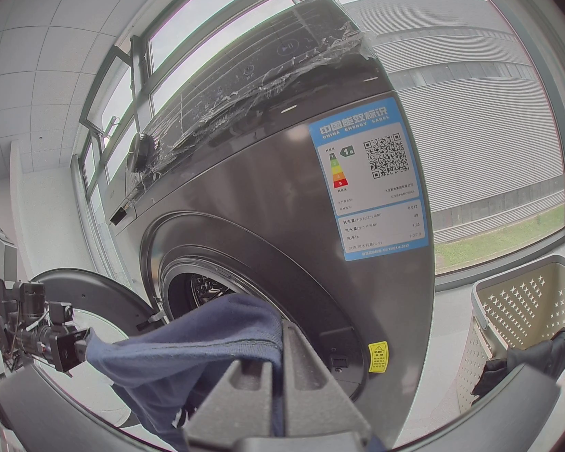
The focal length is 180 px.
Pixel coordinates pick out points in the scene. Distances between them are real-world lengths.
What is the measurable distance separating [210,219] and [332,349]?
0.673 feet

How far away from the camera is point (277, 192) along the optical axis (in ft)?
0.483

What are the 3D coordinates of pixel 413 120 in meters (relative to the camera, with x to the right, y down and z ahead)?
(0.634, -0.502, 0.664)

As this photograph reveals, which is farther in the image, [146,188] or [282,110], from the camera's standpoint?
[146,188]

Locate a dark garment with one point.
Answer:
(533, 359)

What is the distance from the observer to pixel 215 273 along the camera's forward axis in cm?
21.3

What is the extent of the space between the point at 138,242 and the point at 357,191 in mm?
374

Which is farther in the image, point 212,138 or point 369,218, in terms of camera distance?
point 212,138

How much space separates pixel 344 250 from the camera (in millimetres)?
139

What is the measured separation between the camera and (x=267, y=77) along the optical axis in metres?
0.114

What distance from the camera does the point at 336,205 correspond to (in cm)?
13.2

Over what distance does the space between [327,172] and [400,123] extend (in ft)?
0.212

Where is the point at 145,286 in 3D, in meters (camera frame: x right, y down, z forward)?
(-0.320, 0.144, 0.335)

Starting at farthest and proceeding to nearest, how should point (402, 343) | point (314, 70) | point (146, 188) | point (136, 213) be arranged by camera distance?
1. point (136, 213)
2. point (146, 188)
3. point (402, 343)
4. point (314, 70)

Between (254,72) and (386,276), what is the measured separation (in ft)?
0.654

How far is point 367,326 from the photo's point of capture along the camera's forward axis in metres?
0.148

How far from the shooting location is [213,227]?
191mm

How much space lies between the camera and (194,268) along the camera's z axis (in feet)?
0.747
